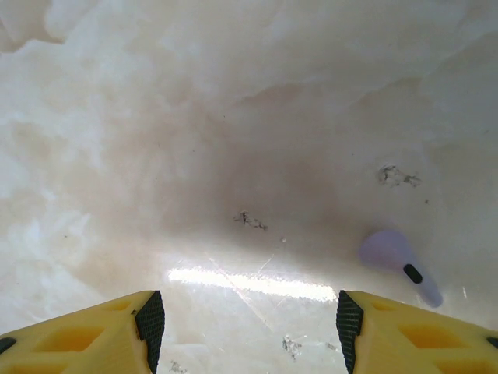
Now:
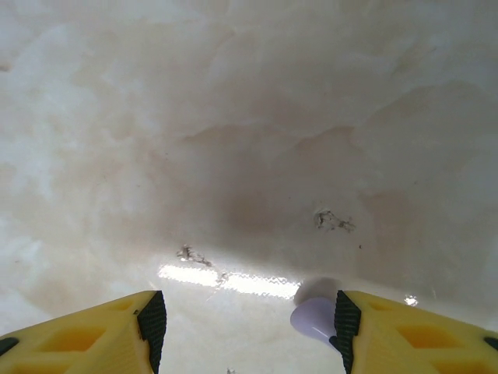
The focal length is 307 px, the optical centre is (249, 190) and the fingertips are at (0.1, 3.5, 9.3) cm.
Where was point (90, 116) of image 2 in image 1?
[145, 83]
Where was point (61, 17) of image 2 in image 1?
out of view
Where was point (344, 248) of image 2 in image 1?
[409, 204]
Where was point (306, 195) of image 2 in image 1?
[369, 151]
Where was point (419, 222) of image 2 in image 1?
[490, 172]
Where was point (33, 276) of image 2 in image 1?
[81, 251]
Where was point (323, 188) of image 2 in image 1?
[387, 142]
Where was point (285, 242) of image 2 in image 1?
[347, 201]
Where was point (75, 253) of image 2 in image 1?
[126, 225]
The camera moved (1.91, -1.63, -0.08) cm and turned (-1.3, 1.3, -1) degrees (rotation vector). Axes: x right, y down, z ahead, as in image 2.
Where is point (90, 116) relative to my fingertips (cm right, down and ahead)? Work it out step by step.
In image 1: (145, 83)
Lens distortion: small
Corrected for the turn = (145, 83) rotated by (1.3, -1.3, 1) degrees = (138, 72)
Shift in x = 138 - 90 = 48 px
Pixels from centre = 138 - 249 = -111 px
Depth = (focal length * move right - pixels from centre * move ahead) / shift = (307 * 1.91 - (-111) * (-0.08)) / 48 = (586.37 - 8.88) / 48 = 577.49 / 48 = 12.0 cm
Right of the camera = (x - centre x) * depth / focal length = (90 - 249) * 12.0 / 307 = -6.2 cm
Down from the camera = (y - centre y) * depth / focal length = (116 - 190) * 12.0 / 307 = -2.9 cm
Offset = (right, down, depth) - fingertips = (-6.2, -2.9, 12.0) - (0.1, 3.5, 9.3) = (-6.3, -6.4, 2.7) cm
Between the fingers? no
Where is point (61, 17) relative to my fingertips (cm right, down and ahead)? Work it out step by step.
In image 1: out of view, so can't triangulate
Estimated depth ~ 11.1 cm
Right of the camera = (x - centre x) * depth / focal length = (61 - 249) * 11.1 / 307 = -6.8 cm
Down from the camera = (y - centre y) * depth / focal length = (17 - 190) * 11.1 / 307 = -6.3 cm
Offset = (right, down, depth) - fingertips = (-6.8, -6.3, 11.1) - (0.1, 3.5, 9.3) = (-6.9, -9.8, 1.8) cm
Between the fingers? no
